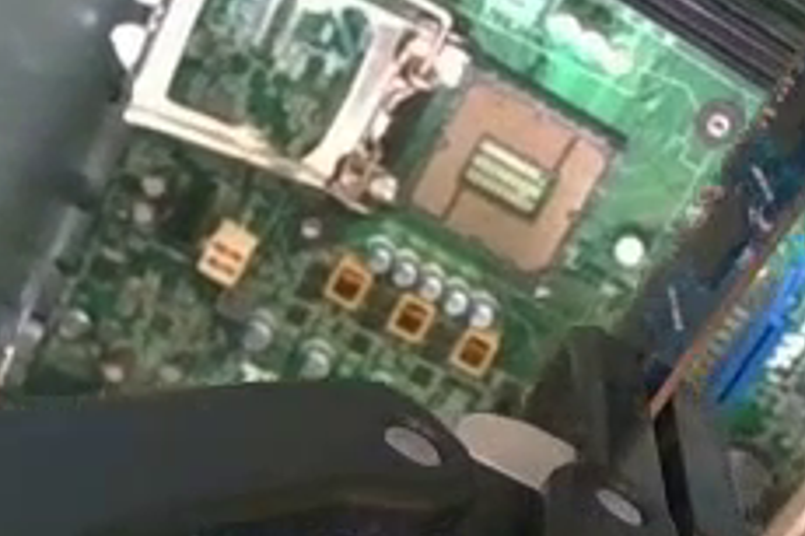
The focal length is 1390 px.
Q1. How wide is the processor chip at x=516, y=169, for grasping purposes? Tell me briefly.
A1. roughly 3.9 cm

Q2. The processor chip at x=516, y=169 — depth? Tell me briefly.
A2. It's about 34.6 cm away.

